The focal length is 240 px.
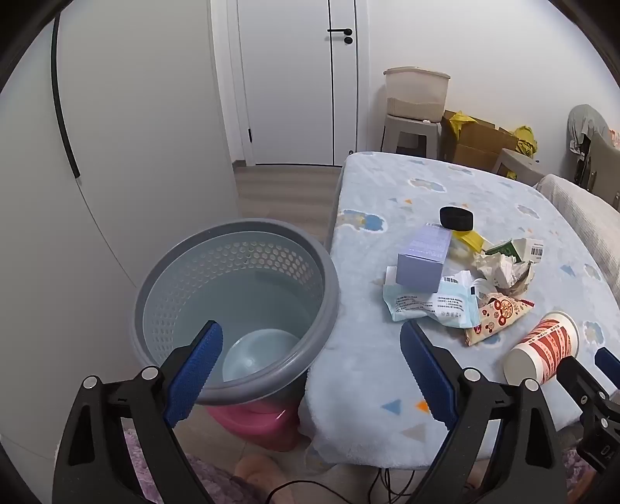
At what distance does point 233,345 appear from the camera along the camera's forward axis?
17.36 inches

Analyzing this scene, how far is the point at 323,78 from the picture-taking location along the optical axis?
116.7 centimetres

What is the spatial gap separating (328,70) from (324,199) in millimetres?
862

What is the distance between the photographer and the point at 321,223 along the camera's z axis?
115.0cm

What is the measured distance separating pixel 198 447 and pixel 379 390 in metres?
0.625

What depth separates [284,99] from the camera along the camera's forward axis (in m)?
1.319

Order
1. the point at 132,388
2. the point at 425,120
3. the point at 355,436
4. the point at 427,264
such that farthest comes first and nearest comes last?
the point at 425,120, the point at 427,264, the point at 355,436, the point at 132,388

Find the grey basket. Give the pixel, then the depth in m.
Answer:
(233, 310), 0.434 m

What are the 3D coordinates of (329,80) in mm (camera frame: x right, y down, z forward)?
(112, -1157, 1168)

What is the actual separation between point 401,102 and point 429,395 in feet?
4.285

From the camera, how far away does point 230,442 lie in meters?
0.492

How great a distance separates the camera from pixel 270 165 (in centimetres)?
171.2

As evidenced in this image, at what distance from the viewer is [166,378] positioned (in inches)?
2.61

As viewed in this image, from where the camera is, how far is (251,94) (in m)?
1.316

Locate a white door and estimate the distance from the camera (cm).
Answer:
[295, 78], 119.3 cm

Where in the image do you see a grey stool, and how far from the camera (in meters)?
(411, 124), 0.979 meters

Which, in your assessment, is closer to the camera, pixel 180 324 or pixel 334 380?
pixel 334 380

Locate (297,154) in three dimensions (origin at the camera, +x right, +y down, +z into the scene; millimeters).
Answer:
(-98, -800, 1602)

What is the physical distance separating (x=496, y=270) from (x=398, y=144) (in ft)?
4.101

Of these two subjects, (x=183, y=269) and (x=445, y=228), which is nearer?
(x=445, y=228)
